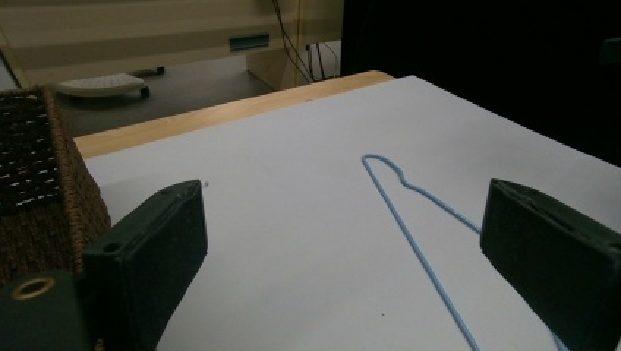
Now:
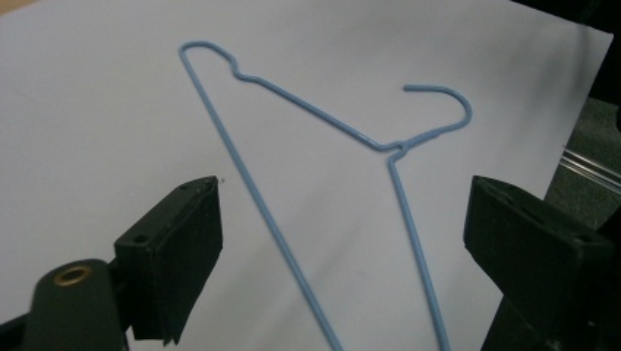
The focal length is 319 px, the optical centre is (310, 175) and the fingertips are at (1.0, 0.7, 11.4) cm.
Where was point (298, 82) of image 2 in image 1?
[448, 196]
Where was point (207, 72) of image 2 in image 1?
[382, 177]
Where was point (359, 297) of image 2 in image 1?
out of view
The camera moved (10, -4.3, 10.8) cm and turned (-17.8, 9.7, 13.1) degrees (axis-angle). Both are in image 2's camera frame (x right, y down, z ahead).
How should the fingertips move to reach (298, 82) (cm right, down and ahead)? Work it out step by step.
Same point in image 1: (448, 196)
Lens distortion: small
With the camera's turn undone = (448, 196) rotated by (17.8, -9.7, -13.1) degrees = (382, 72)
Parallax in x = 382 − 298 = 84 px
Pixels from centre = 382 − 310 = 72 px
Depth = (focal length × move right − pixels from centre × move ahead) ÷ parallax = (319 × 10 − 72 × 10.8) ÷ 84 = (3190 − 777.6) ÷ 84 = 2412.4 ÷ 84 = 28.7 cm
Right of the camera = (x − centre x) × depth ÷ focal length = (298 − 310) × 28.7 ÷ 319 = -1.1 cm
Down from the camera = (y − centre y) × depth ÷ focal length = (82 − 175) × 28.7 ÷ 319 = -8.4 cm
From the fingertips = (right, down, depth) − fingertips = (-1.1, -8.4, 28.7) − (1.0, 0.7, 11.4) = (-2.1, -9.1, 17.3) cm
Between the fingers? no
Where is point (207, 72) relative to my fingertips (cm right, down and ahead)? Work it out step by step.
Same point in image 1: (382, 177)
Lens distortion: small
With the camera's turn undone = (382, 177) rotated by (17.8, -9.7, -13.1) degrees = (316, 66)
Parallax in x = 316 − 207 = 109 px
Pixels from centre = 316 − 310 = 6 px
Depth = (focal length × move right − pixels from centre × move ahead) ÷ parallax = (319 × 10 − 6 × 10.8) ÷ 109 = (3190 − 64.8) ÷ 109 = 3125.2 ÷ 109 = 28.7 cm
Right of the camera ≈ -9.4 cm
Down from the camera ≈ -9.4 cm
From the fingertips = (right, down, depth) − fingertips = (-9.4, -9.4, 28.7) − (1.0, 0.7, 11.4) = (-10.4, -10.1, 17.3) cm
Between the fingers? no
